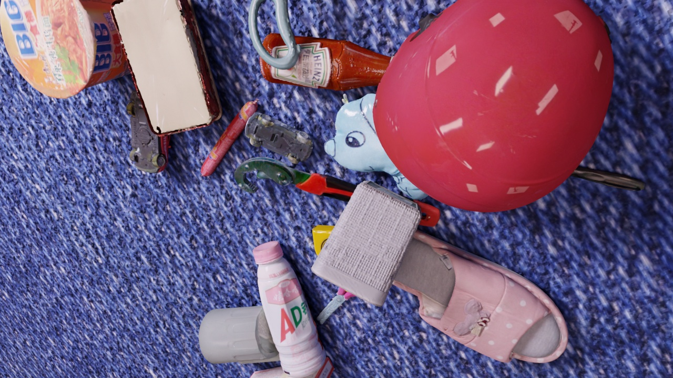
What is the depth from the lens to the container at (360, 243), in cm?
55.9
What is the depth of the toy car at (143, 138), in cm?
68.8
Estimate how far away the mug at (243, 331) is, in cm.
75.1
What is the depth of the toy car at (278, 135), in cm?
62.3
